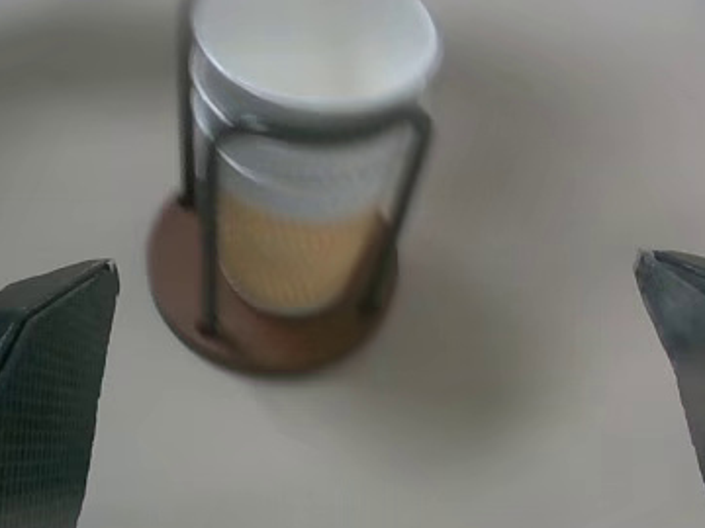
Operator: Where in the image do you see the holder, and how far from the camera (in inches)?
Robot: x=261, y=323, 12 inches
